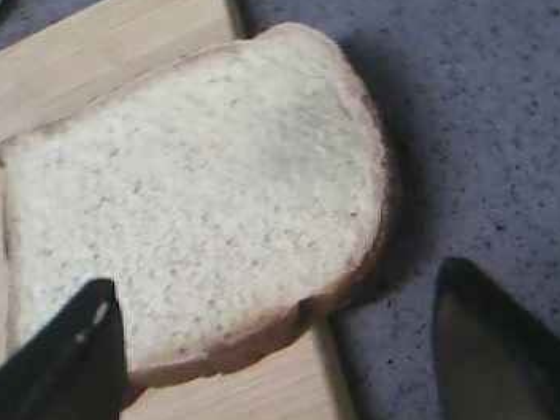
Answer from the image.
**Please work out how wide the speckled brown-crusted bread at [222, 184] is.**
137 mm

